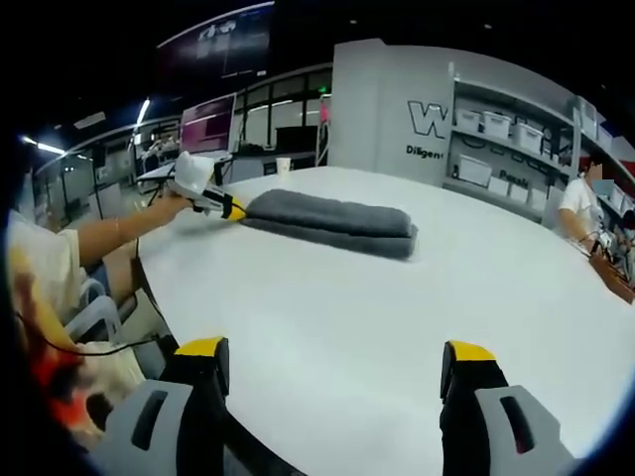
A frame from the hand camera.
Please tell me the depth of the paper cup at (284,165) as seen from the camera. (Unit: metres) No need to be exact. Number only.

0.94

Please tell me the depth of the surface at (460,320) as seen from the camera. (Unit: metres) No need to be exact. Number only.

0.21

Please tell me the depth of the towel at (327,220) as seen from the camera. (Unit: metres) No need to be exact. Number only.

0.39

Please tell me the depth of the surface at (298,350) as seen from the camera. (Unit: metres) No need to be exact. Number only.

0.18

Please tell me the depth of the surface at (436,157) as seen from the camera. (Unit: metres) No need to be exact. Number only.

2.25

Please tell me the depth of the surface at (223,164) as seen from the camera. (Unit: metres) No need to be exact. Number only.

0.63

